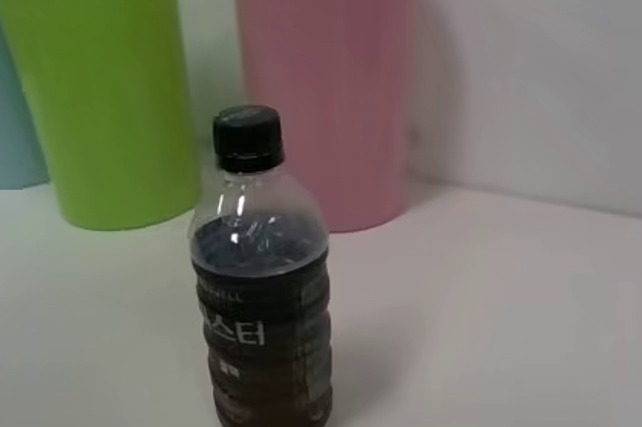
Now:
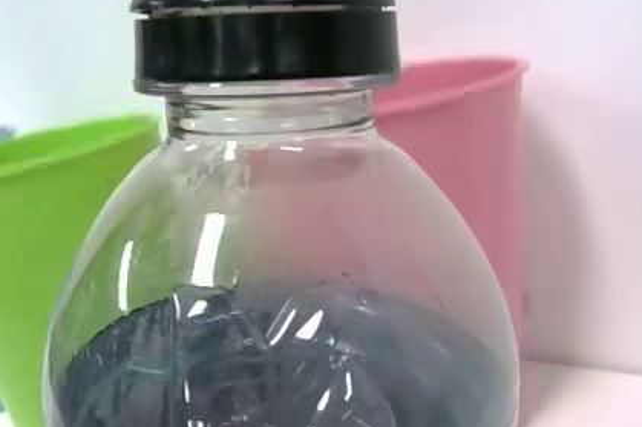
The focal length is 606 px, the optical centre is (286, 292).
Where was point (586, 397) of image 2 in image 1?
[445, 201]
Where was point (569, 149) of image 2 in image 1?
[455, 23]
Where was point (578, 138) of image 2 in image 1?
[461, 16]
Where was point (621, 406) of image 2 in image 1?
[465, 207]
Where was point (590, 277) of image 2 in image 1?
[460, 119]
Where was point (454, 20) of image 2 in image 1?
out of view
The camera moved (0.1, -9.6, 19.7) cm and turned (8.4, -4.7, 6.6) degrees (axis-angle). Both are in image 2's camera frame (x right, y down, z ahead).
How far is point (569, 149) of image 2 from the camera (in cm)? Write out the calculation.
Same point in image 1: (455, 23)
Lens distortion: small
Without the rotation = (455, 23) rotated by (-8.4, 4.7, -6.6) degrees = (473, 99)
Disparity in x = 473 - 569 = -96 px
Pixels from centre = 473 - 286 = 187 px
Depth = (focal length * move right - pixels from centre * move ahead) / disparity = (606 * 0.1 - 187 * 19.7) / (-96) = (60.6 - 3683.9) / (-96) = -3623.3 / (-96) = 37.7 cm
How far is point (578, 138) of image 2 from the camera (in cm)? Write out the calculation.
Same point in image 1: (461, 16)
Lens distortion: small
Without the rotation = (461, 16) rotated by (-8.4, 4.7, -6.6) degrees = (477, 92)
Disparity in x = 477 - 578 = -101 px
Pixels from centre = 477 - 286 = 191 px
Depth = (focal length * move right - pixels from centre * move ahead) / disparity = (606 * 0.1 - 191 * 19.7) / (-101) = (60.6 - 3762.7) / (-101) = -3702.1 / (-101) = 36.7 cm
